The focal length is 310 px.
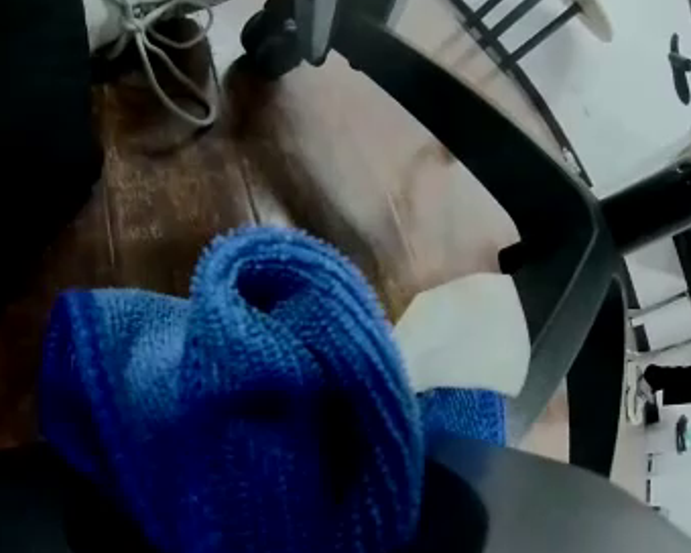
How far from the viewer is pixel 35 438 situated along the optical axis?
0.305 feet

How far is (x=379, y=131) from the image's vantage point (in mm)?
368

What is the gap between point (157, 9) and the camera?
14.8 centimetres

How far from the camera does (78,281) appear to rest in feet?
0.415

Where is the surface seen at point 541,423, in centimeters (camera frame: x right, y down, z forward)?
(29.4, 21.7, 41.2)

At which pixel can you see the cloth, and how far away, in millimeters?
[248, 393], 63 millimeters

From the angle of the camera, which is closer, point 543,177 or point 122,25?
point 122,25

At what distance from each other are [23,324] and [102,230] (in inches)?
2.73

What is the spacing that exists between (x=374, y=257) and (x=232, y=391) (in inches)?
9.01

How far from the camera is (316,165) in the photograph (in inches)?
10.76

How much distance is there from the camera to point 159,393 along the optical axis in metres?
0.058

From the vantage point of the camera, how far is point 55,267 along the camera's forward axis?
12.0cm

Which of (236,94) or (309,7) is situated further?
(236,94)

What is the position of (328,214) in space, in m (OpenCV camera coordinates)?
(-0.014, -0.054, 0.261)

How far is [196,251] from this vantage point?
0.177 metres

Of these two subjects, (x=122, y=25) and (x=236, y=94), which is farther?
(x=236, y=94)

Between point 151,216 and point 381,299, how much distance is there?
19.3 cm

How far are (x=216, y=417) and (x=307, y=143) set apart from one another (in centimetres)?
26.9
